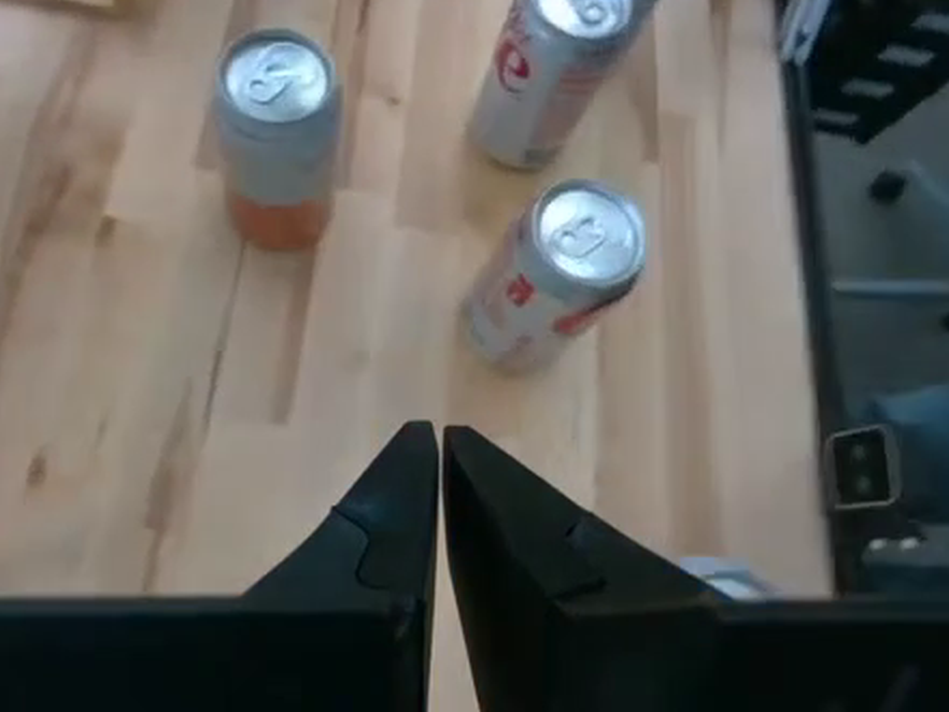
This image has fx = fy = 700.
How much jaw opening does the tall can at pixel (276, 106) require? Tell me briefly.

The breadth of the tall can at pixel (276, 106) is about 5.7 centimetres.

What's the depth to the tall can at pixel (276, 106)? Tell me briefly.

The distance from the camera to the tall can at pixel (276, 106) is 31.9 centimetres.

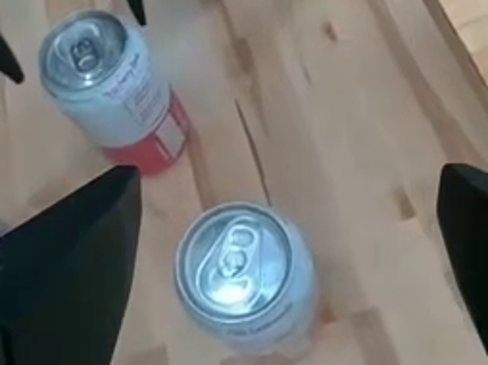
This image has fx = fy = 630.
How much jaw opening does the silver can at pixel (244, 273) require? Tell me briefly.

The breadth of the silver can at pixel (244, 273) is about 6.7 centimetres.

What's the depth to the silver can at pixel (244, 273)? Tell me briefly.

The distance from the camera to the silver can at pixel (244, 273) is 27.8 centimetres.

